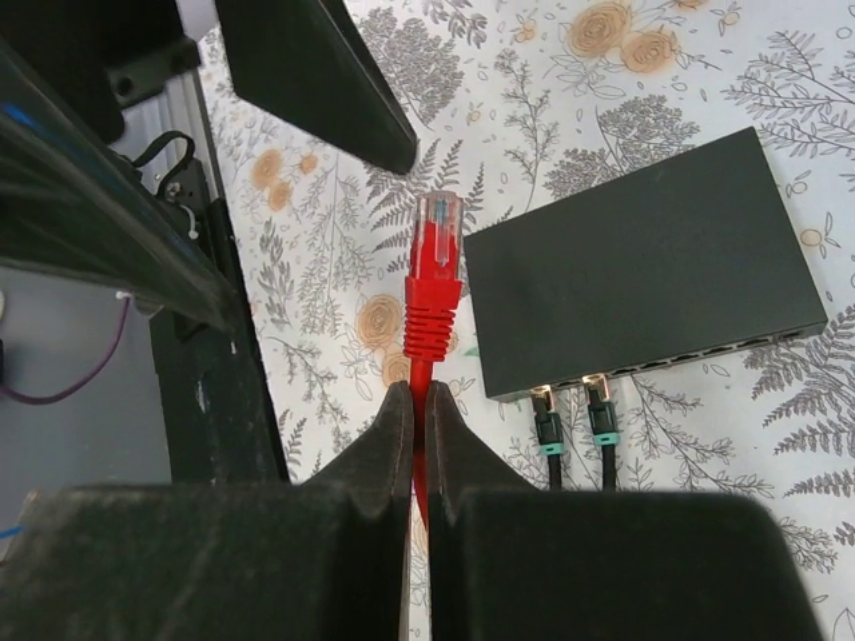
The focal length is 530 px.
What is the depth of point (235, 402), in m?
0.435
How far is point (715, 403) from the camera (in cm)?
25.0
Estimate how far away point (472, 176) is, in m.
0.358
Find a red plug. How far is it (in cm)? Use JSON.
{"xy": [434, 286], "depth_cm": 13.4}
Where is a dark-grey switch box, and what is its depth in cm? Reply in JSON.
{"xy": [669, 263], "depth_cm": 25.2}
